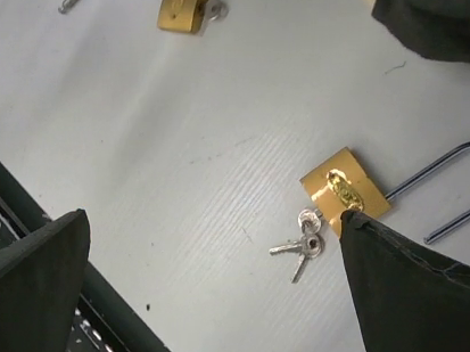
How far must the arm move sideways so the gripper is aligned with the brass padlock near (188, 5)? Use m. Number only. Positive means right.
-0.026
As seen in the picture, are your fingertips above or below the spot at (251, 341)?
Above.
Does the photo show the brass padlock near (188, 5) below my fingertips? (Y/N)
N.
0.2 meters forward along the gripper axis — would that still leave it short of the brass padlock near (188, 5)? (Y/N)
Y.
